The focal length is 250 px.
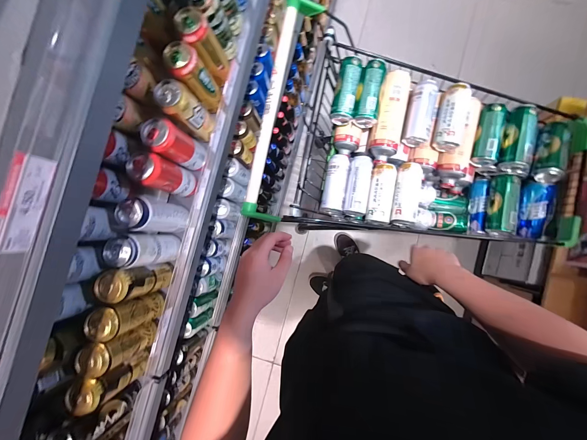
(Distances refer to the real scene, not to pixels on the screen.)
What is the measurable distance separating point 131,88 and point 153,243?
300 millimetres

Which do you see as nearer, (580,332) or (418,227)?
(580,332)

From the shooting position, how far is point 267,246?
0.410m

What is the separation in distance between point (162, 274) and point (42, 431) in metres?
0.358

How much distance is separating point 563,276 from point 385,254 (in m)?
0.780

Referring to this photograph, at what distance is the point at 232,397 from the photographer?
0.361 meters

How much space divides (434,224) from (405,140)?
26.5 centimetres

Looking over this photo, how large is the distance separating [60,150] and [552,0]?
250.0 centimetres

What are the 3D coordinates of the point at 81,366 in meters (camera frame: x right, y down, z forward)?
(-0.391, 0.270, 0.462)

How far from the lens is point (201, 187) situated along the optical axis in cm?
61.3

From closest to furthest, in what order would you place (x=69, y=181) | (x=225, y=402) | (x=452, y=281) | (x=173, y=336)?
1. (x=69, y=181)
2. (x=225, y=402)
3. (x=452, y=281)
4. (x=173, y=336)

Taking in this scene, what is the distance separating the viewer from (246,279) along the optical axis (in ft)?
1.283

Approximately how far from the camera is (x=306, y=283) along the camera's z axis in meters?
1.488

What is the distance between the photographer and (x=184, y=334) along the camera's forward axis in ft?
2.639

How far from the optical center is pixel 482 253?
1.349 m

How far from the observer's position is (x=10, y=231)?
0.254 meters

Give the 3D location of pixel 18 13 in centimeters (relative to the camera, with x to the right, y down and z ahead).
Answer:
(-30.3, -22.7, 27.6)

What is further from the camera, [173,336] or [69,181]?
[173,336]

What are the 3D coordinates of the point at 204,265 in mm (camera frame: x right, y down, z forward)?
(-291, 150, 821)

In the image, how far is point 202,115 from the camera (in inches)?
21.59

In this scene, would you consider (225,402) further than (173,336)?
No

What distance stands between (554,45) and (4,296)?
2.564 m

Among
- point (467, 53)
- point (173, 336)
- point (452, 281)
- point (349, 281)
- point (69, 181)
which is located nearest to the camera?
point (69, 181)
